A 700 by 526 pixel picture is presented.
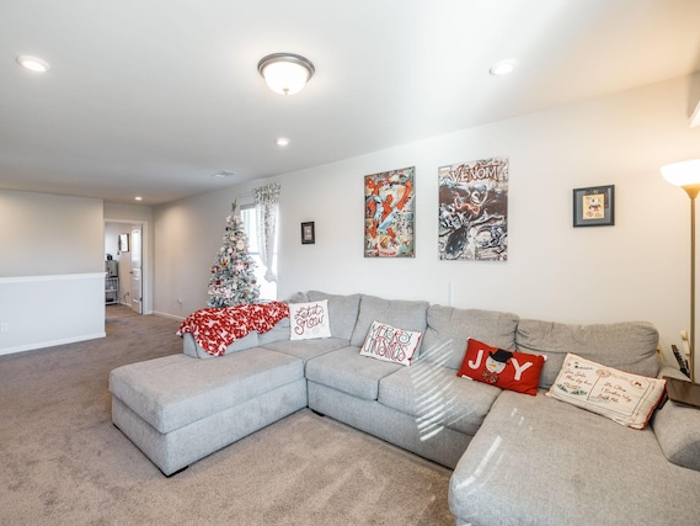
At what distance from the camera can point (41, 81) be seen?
2.03 m

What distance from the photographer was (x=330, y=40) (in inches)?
68.7

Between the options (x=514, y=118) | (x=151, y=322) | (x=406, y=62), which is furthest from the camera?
(x=151, y=322)

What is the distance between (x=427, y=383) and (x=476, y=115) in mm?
2139

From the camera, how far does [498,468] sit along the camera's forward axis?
4.70 ft

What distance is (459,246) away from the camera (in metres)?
3.10

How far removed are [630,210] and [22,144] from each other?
529 cm

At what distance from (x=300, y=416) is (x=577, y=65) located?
123 inches

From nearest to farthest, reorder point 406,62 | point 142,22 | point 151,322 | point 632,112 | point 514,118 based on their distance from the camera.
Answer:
point 142,22 → point 406,62 → point 632,112 → point 514,118 → point 151,322

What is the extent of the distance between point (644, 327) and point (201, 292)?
235 inches

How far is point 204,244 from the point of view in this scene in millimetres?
5885

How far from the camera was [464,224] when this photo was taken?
308cm

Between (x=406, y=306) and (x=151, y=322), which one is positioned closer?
(x=406, y=306)

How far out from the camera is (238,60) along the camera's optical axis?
1.90 m

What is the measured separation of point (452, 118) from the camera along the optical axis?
2830mm

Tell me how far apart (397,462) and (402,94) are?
8.23 ft

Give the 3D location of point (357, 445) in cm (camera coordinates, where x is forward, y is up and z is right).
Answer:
(241, -131, 5)

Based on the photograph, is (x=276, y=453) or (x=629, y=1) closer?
(x=629, y=1)

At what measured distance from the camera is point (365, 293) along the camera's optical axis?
378cm

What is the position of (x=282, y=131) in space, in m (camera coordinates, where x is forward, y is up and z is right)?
(3.00, 1.20, -0.62)

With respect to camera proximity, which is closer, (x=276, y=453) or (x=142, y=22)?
(x=142, y=22)

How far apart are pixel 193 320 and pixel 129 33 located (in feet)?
6.84

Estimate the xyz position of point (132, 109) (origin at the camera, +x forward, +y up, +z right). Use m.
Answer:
(2.46, 1.17, -1.67)
